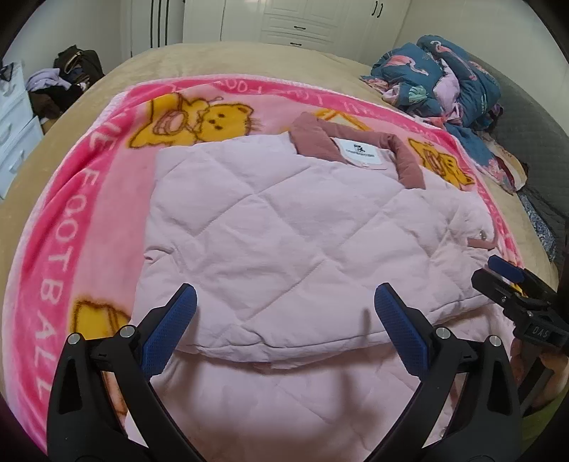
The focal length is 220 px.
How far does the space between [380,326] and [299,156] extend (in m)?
0.165

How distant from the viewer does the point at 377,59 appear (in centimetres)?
193.9

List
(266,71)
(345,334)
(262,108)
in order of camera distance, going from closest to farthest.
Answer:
(345,334) < (262,108) < (266,71)

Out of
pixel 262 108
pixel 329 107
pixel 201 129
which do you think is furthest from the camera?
pixel 329 107

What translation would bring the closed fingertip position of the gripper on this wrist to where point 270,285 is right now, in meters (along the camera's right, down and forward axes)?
(-0.008, 0.002, 0.001)

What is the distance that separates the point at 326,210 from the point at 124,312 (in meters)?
0.203

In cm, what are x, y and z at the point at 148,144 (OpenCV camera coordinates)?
(-21.0, -12.7, 27.4)

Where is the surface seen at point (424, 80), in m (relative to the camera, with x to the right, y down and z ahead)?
(0.580, -0.604, 0.615)

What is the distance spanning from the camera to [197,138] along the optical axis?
303mm

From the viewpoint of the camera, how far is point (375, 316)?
123 mm

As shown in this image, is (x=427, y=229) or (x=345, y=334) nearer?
(x=345, y=334)

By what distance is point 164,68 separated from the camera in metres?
0.545

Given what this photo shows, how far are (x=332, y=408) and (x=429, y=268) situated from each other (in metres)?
0.139

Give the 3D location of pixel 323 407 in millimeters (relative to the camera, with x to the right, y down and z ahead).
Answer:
(29, 136, 120)

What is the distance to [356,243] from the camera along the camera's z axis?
0.157m

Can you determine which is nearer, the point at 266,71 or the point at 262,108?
the point at 262,108

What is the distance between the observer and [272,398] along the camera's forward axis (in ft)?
0.395

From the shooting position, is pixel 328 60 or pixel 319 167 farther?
pixel 328 60

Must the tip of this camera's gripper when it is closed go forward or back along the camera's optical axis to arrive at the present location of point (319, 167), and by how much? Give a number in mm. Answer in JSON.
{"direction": "forward", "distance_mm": 73}

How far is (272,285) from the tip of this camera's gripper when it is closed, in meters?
0.008

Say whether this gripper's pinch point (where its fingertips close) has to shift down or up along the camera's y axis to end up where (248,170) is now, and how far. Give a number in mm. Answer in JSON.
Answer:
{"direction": "up", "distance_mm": 82}

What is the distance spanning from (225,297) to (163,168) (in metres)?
0.131

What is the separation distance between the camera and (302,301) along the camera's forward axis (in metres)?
0.127

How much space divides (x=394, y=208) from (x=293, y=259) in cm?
11.4

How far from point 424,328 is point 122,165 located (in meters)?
0.359

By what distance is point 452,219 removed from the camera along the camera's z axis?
208mm

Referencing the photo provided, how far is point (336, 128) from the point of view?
34.9cm
